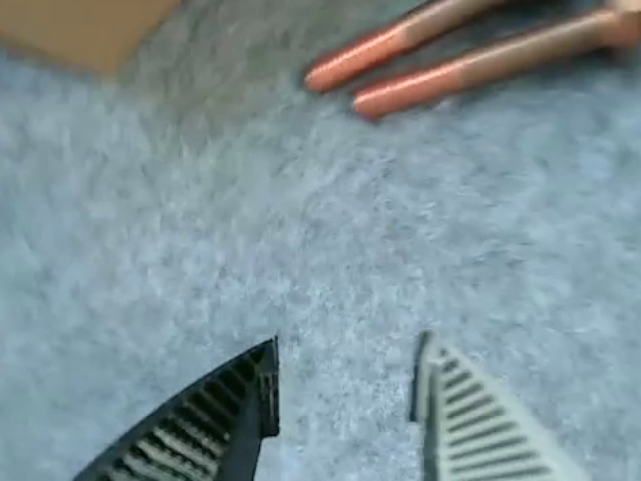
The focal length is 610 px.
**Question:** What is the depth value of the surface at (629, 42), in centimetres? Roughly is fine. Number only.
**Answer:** 15

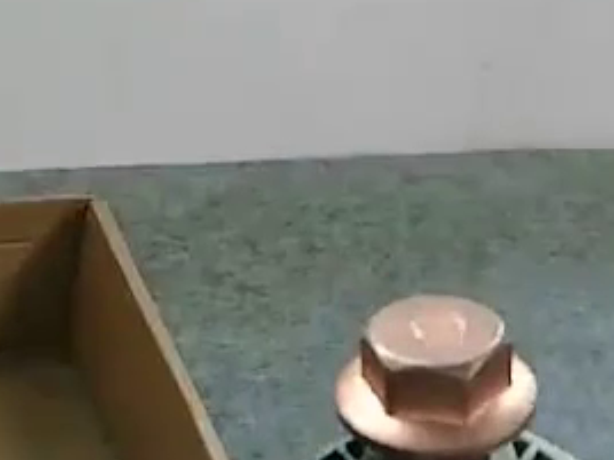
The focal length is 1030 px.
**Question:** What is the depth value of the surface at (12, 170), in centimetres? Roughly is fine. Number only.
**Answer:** 48

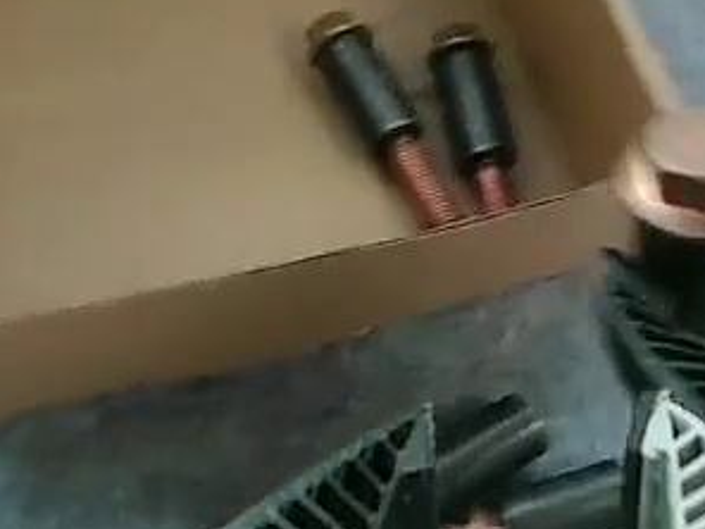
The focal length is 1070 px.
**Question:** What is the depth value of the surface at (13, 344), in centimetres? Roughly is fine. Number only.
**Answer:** 24

